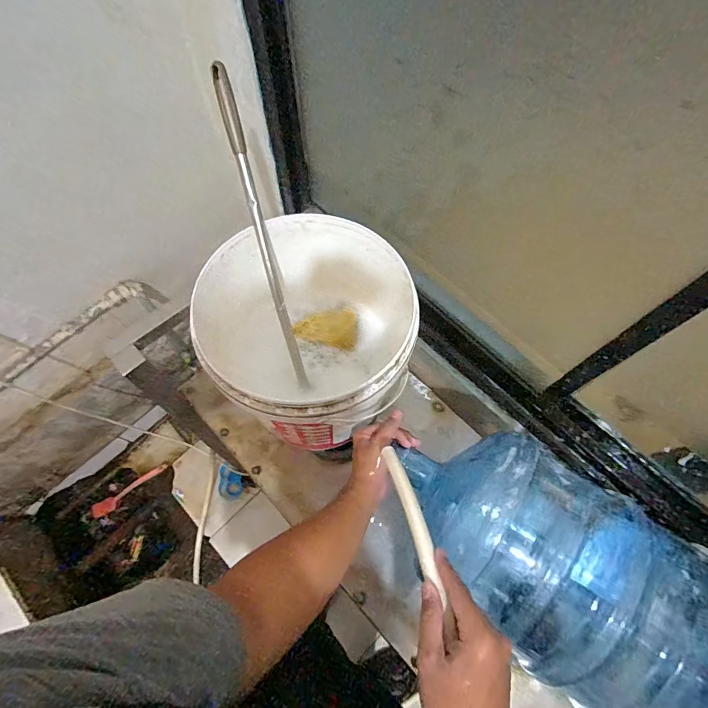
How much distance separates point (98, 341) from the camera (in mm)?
1040

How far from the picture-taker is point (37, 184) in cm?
80.5

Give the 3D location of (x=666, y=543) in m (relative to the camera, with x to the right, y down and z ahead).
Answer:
(0.373, 0.226, 0.483)

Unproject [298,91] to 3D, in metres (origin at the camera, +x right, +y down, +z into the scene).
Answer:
(-0.095, -0.449, 0.695)

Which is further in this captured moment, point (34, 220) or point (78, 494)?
point (78, 494)

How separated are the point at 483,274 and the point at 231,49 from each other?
0.74 m

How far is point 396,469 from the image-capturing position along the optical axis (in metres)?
0.51

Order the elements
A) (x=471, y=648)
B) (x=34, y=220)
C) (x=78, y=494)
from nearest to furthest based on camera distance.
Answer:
(x=471, y=648) < (x=34, y=220) < (x=78, y=494)

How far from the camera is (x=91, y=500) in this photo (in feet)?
4.46

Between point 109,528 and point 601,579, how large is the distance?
4.975 ft

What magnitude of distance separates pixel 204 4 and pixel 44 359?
84.9 centimetres

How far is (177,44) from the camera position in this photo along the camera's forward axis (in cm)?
82.5

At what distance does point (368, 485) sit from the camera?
1.814 feet

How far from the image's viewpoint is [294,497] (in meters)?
0.75

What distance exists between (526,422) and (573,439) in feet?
0.28

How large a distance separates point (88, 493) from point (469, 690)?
1.42 meters

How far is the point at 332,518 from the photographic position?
0.52 meters

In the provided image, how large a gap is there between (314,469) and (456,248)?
0.50 metres

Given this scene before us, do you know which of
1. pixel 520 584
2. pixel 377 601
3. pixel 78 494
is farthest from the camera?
pixel 78 494

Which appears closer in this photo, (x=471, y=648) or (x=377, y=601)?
(x=471, y=648)

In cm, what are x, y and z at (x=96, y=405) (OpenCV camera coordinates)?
(-72.2, 14.4, 113.9)

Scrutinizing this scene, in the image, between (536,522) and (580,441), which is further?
(580,441)

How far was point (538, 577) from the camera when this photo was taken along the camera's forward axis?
17.86 inches
